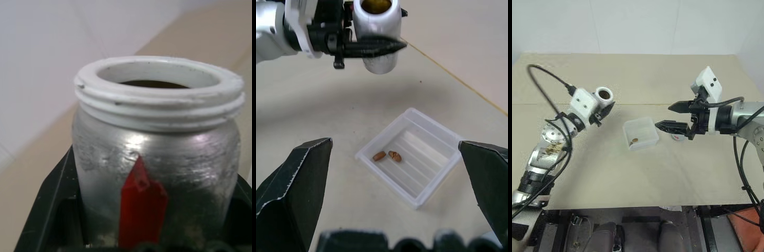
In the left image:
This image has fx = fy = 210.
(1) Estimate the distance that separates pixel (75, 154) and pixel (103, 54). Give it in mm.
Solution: Best guess: 604mm.
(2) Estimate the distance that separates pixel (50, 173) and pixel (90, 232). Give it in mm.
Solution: Best guess: 22mm.
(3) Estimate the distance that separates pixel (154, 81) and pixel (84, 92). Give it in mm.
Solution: Best guess: 27mm.
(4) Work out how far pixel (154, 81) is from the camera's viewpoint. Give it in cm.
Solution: Looks like 7.1cm.
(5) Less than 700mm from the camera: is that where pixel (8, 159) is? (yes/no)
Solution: yes
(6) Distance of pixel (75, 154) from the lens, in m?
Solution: It's roughly 0.061m from the lens.
